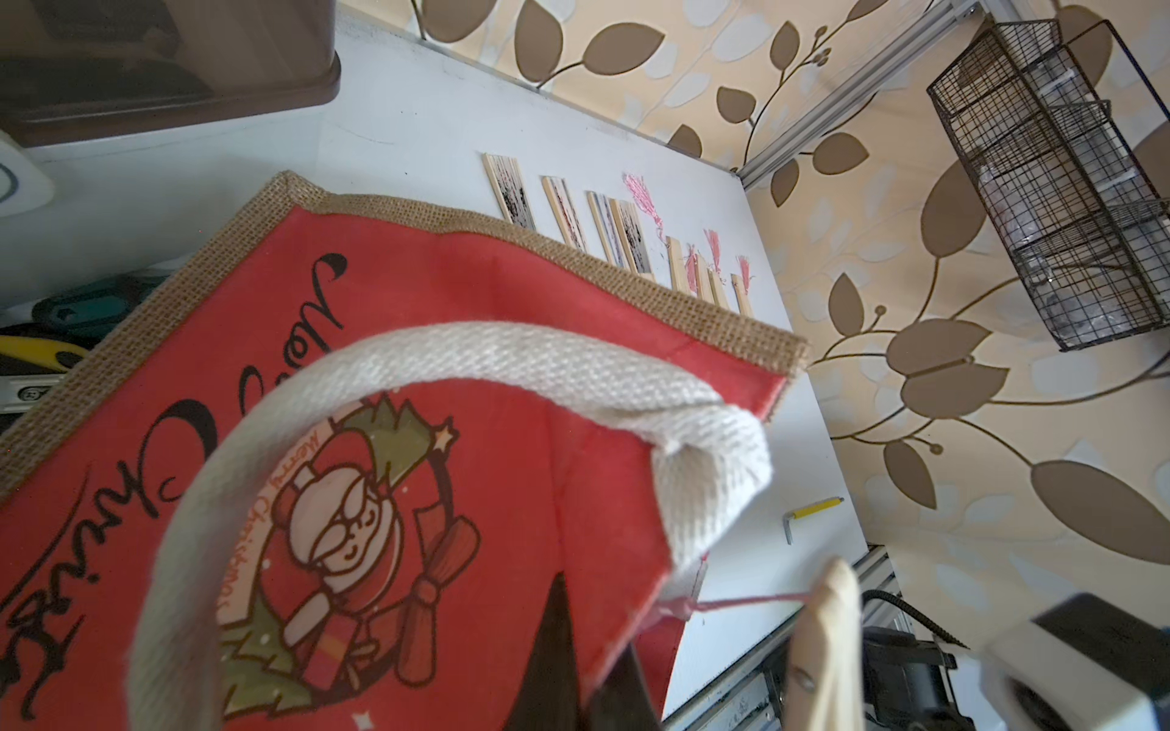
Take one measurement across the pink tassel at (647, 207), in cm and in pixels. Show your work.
Actual span ≈ 11.0 cm
Edges: (630, 174), (665, 240)
Apparent span = √((665 - 630)² + (240 - 174)²) = 75 px
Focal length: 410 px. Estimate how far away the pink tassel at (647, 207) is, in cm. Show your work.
Distance from the camera = focal length · actual span / apparent span = 410 · 11.0 / 75 = 60.1 cm
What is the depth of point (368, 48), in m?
0.426
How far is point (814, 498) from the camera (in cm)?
64.2
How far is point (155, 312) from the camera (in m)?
0.169
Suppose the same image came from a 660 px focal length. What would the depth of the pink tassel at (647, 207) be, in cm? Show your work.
Distance from the camera = focal length · actual span / apparent span = 660 · 11.0 / 75 = 96.8 cm
